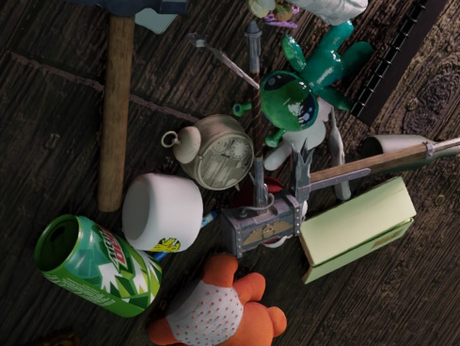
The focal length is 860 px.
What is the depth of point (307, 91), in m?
1.08
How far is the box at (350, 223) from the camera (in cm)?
129.8
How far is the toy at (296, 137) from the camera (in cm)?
116.4
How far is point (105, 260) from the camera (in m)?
1.01
